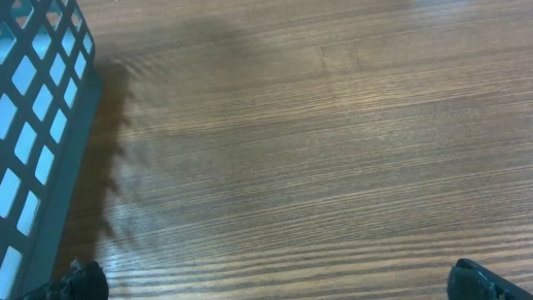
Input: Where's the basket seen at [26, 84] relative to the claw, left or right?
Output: Left.
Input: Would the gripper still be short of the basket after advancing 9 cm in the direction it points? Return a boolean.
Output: True
